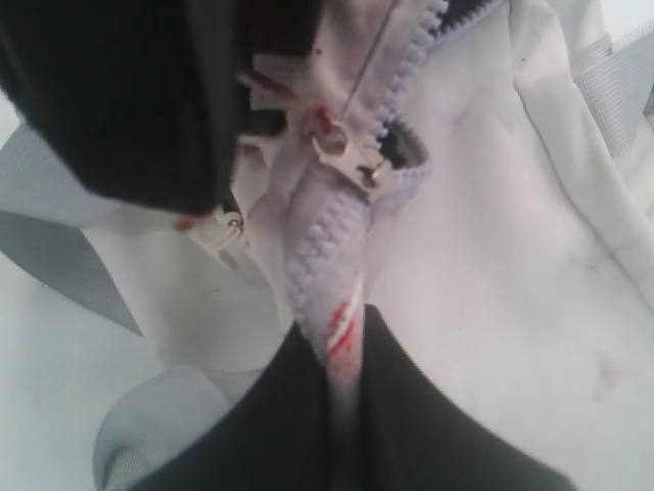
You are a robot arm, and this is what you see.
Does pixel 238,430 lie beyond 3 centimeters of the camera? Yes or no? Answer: Yes.
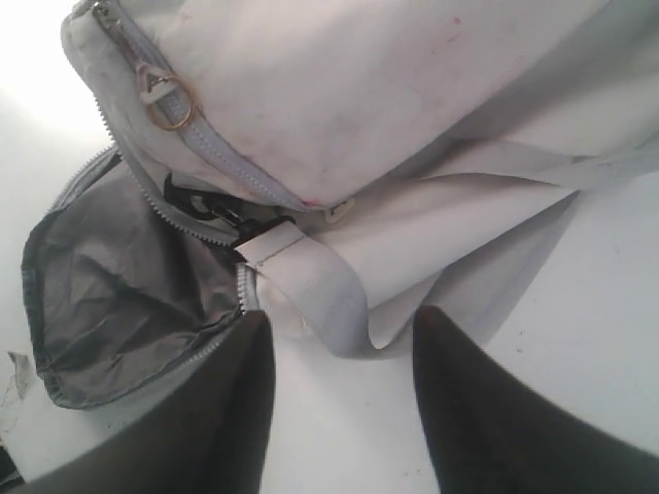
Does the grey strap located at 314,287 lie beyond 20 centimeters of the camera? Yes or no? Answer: Yes.
